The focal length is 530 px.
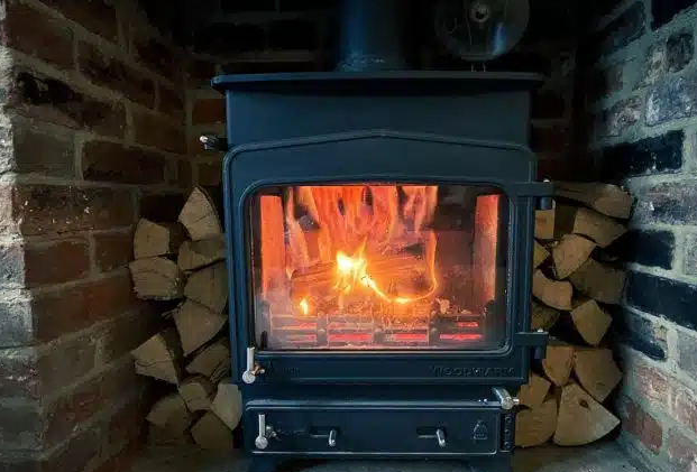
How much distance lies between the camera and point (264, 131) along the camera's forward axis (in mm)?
1025

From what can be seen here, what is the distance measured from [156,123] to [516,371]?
40.3 inches

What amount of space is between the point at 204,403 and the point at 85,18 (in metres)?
0.86

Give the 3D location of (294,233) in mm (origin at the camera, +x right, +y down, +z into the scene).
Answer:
(-108, -4, 1090)

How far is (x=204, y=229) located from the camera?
1218 millimetres

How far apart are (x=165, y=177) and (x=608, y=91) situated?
1.12 meters

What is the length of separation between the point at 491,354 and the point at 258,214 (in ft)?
1.75

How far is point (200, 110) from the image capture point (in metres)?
1.51

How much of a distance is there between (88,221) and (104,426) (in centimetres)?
43

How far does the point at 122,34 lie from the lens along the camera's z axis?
1236 mm

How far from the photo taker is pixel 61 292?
0.99 m

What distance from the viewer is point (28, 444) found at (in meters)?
0.95

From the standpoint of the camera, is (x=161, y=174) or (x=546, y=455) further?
(x=161, y=174)

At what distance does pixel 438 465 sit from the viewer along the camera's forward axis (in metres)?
1.12

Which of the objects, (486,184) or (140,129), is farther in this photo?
(140,129)

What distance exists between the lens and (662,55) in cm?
105

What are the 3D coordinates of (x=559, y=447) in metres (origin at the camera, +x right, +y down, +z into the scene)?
(0.49, 0.49, 1.20)

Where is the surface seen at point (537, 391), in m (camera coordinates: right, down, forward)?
(0.43, 0.36, 1.19)

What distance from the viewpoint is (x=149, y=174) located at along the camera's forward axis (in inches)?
52.0

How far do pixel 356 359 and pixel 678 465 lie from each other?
0.64 metres
